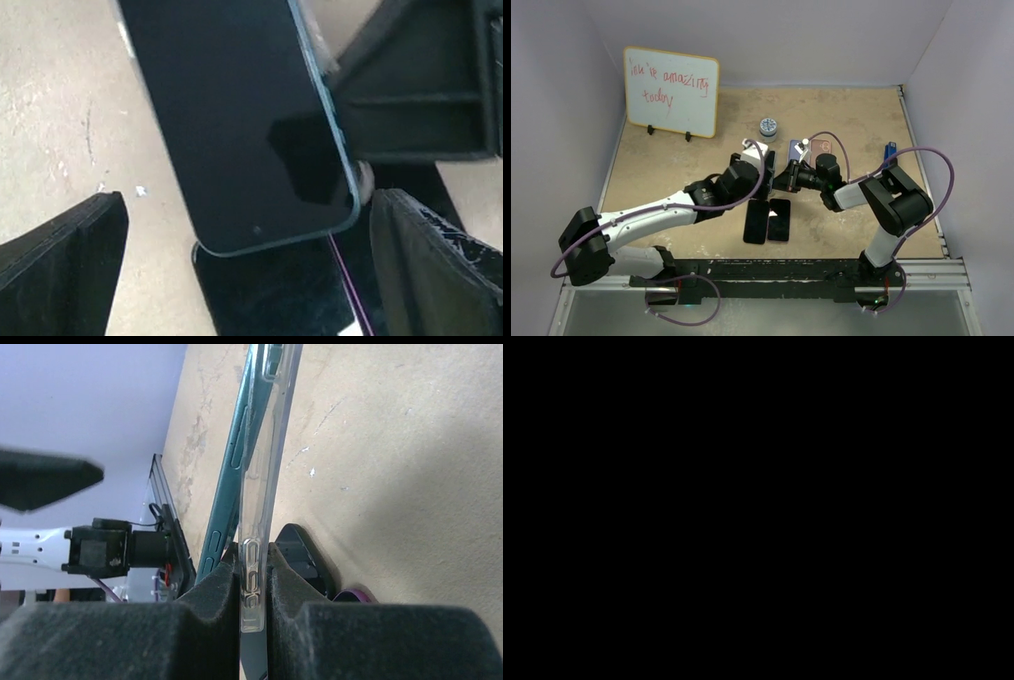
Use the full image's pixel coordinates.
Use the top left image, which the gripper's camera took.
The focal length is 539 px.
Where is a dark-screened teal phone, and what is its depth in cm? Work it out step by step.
Pixel: (228, 57)
Endpoints: (145, 85), (312, 29)
Span in pixels = sqrt((312 - 145)^2 + (85 - 29)^2) = 176 px
Actual span: about 7.2 cm
Depth = focal length * actual span / span in pixels = 539 * 7.2 / 176 = 22.1 cm
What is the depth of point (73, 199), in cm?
28.5
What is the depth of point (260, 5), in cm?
20.0
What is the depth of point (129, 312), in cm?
27.7
